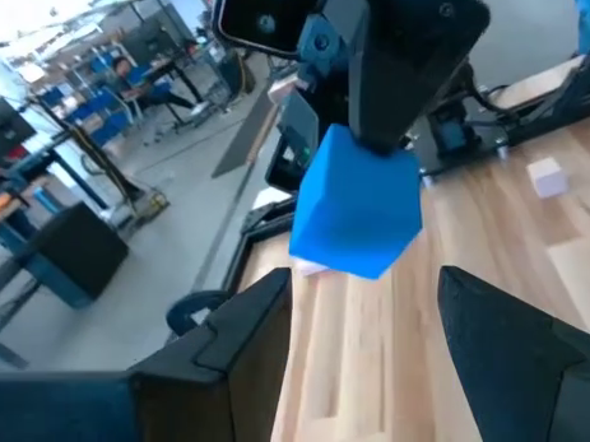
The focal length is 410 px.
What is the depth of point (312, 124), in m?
0.185
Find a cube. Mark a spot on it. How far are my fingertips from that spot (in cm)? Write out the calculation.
Where the fingertips would meet: pixel (370, 288), depth ≈ 11.0 cm
Cube: pixel (356, 215), depth ≈ 10.5 cm
Ahead = object depth - fingertip depth = 10.5 - 11.0 = -0.5 cm
Right of the fingertips ≈ -0.4 cm
Down from the fingertips ≈ -1.9 cm
Distance = √(ahead² + right² + down²) = √((-0.5)² + (-0.4)² + (-1.9)²) = 2.0 cm
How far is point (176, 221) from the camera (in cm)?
371.1
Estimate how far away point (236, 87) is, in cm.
591.3
